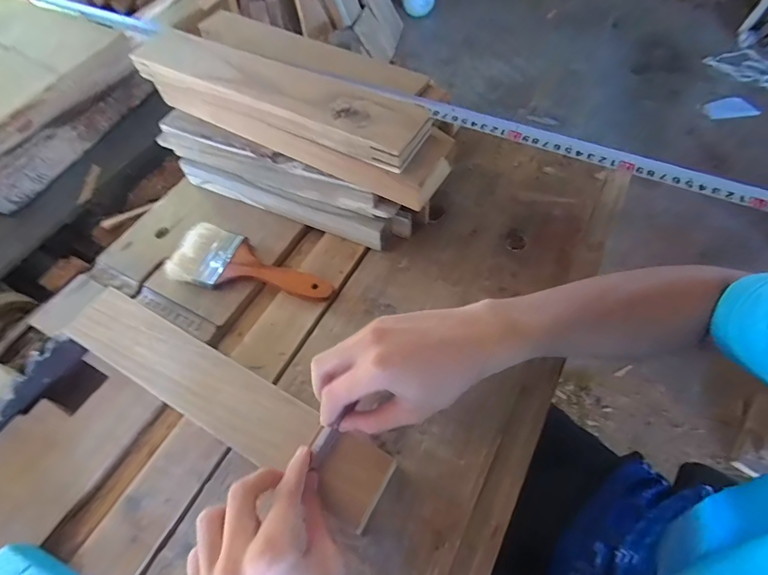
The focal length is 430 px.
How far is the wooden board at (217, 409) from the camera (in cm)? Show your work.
Edge pixels: (88, 305), (378, 502)
True size parallel to the image plane ≈ 30.8 cm
Size in the image = √((378 − 88)² + (502 − 305)²) = 351 px
Depth = focal length × true size ÷ size in the image = 430 × 30.8 ÷ 351 = 37.7 cm
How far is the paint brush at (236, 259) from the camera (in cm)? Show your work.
Edge pixels: (172, 252), (333, 288)
True size parallel to the image plane ≈ 18.0 cm
Size in the image = √((333 − 172)² + (288 − 252)²) = 165 px
Depth = focal length × true size ÷ size in the image = 430 × 18.0 ÷ 165 = 46.9 cm
